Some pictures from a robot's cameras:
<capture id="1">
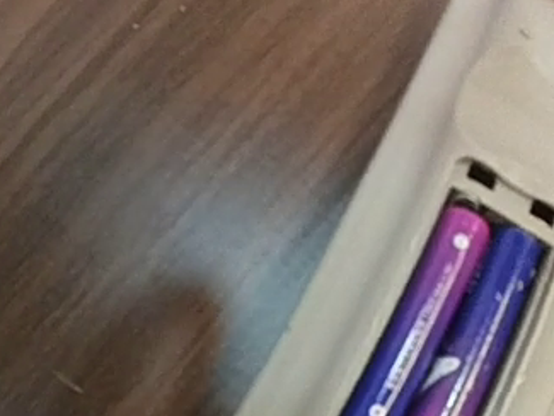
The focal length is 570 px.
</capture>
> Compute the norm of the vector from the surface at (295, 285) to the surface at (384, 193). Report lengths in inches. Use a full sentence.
In the real scene, the surface at (295, 285) and the surface at (384, 193) are separated by 1.1 in, point to point.
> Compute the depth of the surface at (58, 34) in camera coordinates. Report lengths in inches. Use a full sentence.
The camera is separated from the surface at (58, 34) by 5.0 in.
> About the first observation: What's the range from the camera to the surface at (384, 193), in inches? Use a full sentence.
The z-distance from the camera to the surface at (384, 193) is 3.7 in.
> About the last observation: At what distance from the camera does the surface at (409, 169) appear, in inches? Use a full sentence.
Seen from the camera, the surface at (409, 169) lies at a depth of 3.8 in.
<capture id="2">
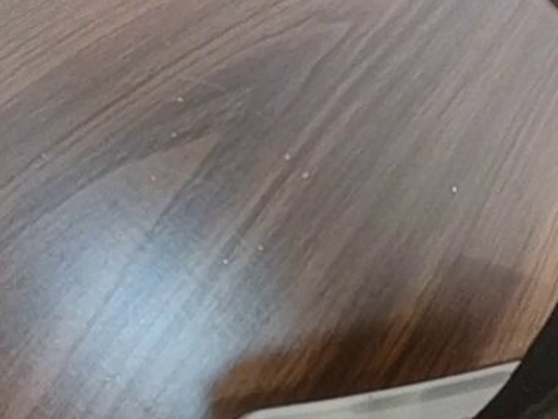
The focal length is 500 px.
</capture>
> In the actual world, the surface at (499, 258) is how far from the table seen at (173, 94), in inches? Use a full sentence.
From the surface at (499, 258) to the table seen at (173, 94) it is 5.2 in.
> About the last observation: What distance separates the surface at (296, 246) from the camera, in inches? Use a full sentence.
Measured from the camera, the surface at (296, 246) is 6.0 in away.
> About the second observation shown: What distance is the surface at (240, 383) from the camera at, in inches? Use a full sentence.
The camera sees the surface at (240, 383) at a depth of 5.2 in.
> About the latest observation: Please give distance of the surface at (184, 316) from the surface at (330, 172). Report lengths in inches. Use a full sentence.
A string stretched from the surface at (184, 316) to the surface at (330, 172) would measure 2.7 in.
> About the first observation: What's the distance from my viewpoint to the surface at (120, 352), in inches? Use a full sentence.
The surface at (120, 352) lies at roughly 4.1 in from the camera.
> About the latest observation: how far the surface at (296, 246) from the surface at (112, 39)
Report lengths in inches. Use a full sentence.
distance from the surface at (296, 246) to the surface at (112, 39) is roughly 3.7 in
